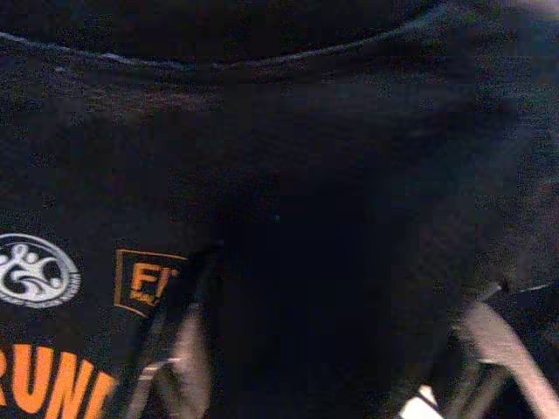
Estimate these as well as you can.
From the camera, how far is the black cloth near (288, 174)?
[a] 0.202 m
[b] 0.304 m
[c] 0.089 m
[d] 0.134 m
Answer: c
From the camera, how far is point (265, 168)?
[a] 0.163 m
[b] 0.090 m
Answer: b
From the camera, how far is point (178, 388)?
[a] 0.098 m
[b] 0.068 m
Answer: b
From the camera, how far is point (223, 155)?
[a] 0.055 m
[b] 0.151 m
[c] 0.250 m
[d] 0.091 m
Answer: d
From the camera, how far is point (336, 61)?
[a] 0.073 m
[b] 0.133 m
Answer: a
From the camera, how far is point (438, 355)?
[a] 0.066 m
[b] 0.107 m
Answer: a
